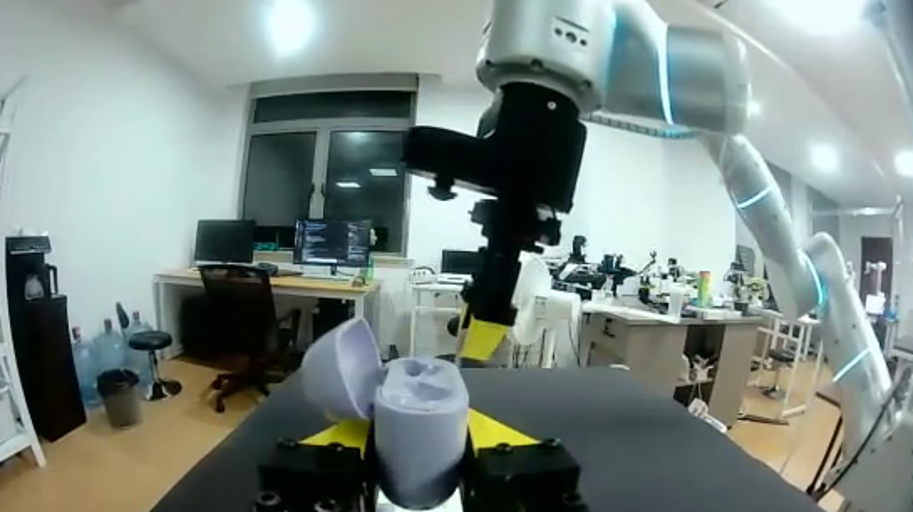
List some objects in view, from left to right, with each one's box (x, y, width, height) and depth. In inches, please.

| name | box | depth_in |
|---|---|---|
| black round stool | [127, 331, 56, 69] | 65.1 |
| wooden desk | [154, 268, 226, 88] | 92.3 |
| computer monitor | [194, 219, 61, 45] | 97.6 |
| black office chair | [199, 263, 101, 149] | 68.4 |
| computer monitor | [293, 219, 77, 49] | 99.0 |
| computer monitor | [441, 249, 40, 27] | 103.7 |
| wooden desk | [578, 301, 184, 126] | 51.5 |

